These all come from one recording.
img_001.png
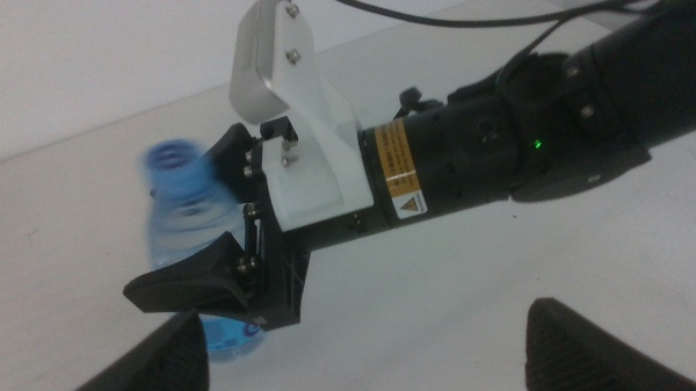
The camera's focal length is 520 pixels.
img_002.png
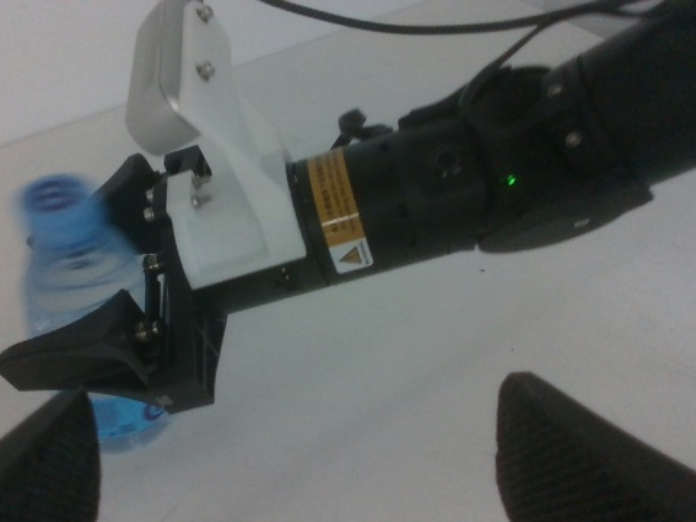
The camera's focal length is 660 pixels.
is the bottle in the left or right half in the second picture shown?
Left.

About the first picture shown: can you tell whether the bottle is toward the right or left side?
Left.

